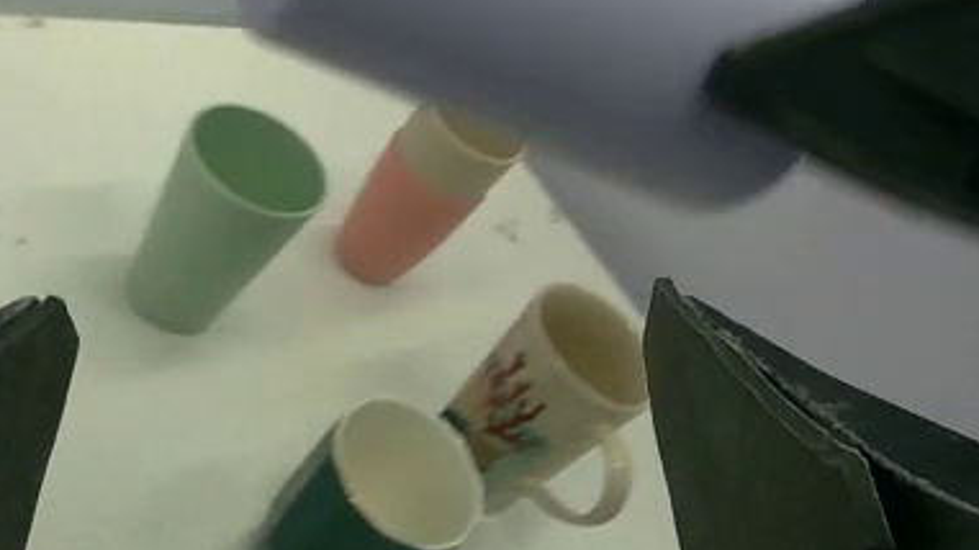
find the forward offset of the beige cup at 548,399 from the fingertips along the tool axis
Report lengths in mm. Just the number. 215
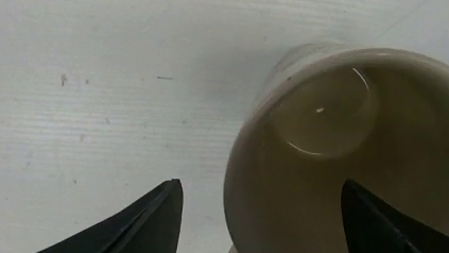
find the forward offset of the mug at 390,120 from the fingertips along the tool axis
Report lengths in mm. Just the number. 70
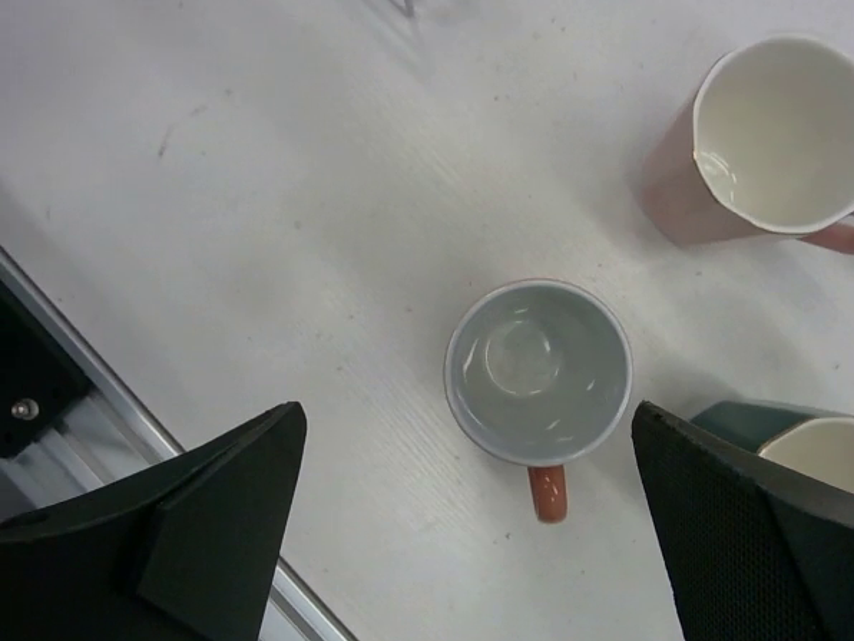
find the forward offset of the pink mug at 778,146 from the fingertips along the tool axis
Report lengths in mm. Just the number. 157
